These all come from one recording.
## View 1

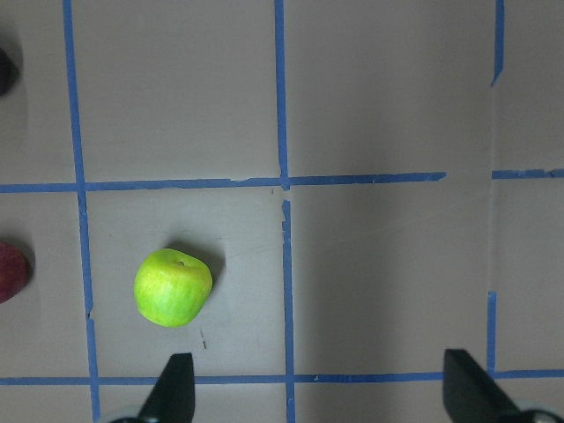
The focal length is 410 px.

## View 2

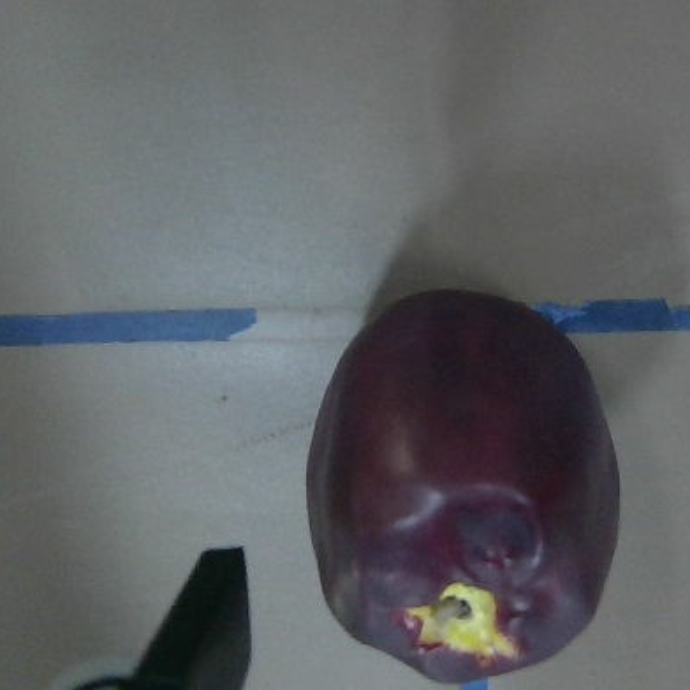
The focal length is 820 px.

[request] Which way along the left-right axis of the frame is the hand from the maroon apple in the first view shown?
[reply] Right.
